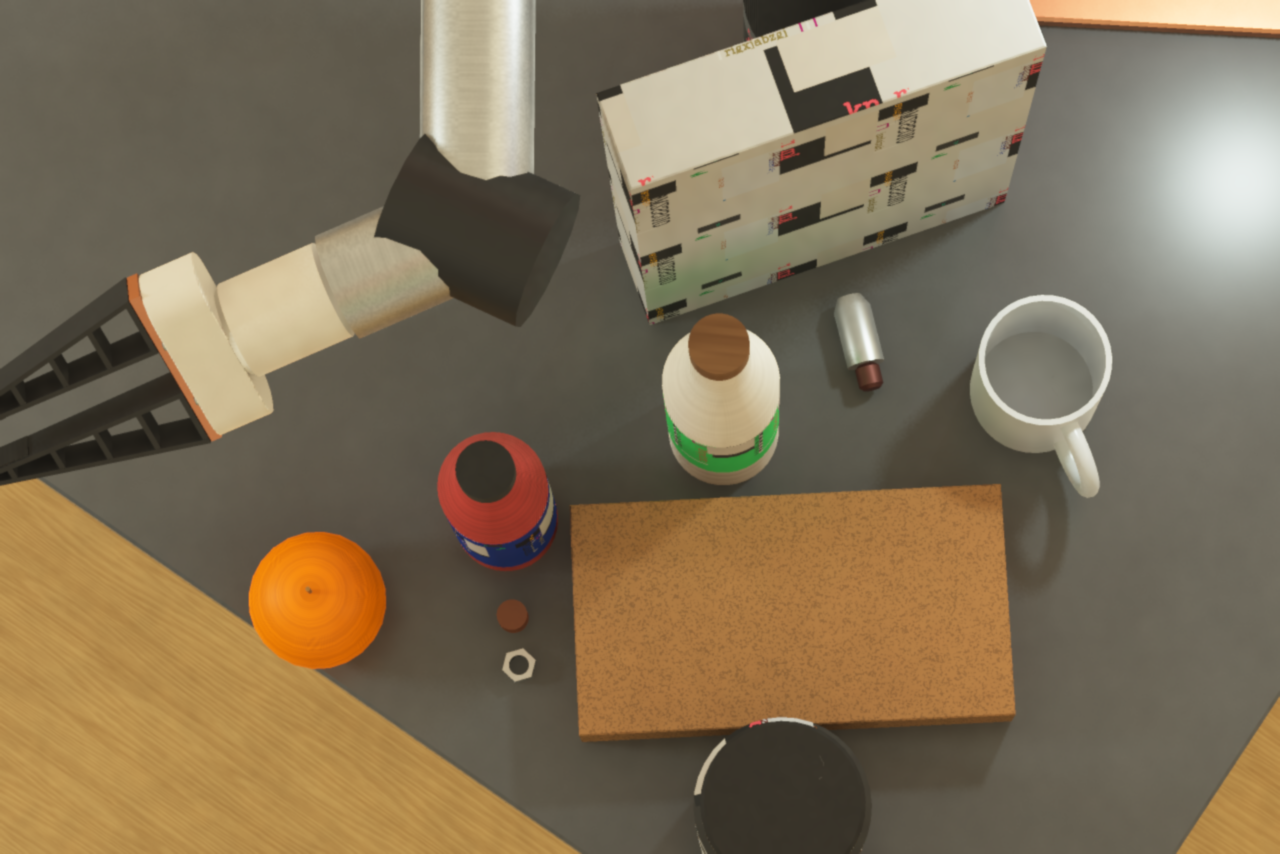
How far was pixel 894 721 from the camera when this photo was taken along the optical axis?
75.82 inches

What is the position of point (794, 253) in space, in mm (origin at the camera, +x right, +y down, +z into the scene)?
(83, -93, 1950)

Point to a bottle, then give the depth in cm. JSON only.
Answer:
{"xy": [722, 401], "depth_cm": 181.4}

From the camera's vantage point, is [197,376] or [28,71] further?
[28,71]

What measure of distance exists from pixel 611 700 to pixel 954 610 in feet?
0.618

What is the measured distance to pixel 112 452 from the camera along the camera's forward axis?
171.8cm

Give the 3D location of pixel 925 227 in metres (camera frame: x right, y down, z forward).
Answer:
(0.157, -0.110, 1.998)

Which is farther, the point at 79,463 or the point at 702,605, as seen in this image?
the point at 702,605

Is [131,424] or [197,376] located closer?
[197,376]

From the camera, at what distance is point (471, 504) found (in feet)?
6.058

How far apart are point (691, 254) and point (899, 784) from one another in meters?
0.312

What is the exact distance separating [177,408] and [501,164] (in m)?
0.400

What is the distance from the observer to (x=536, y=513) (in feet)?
6.131

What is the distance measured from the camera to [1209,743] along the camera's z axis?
1948 mm

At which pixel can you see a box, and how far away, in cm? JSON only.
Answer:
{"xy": [816, 143], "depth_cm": 173.9}

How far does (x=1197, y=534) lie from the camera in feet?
6.459

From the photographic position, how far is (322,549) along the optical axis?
75.65 inches

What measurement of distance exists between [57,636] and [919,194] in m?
1.038

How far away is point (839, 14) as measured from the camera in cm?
171.7
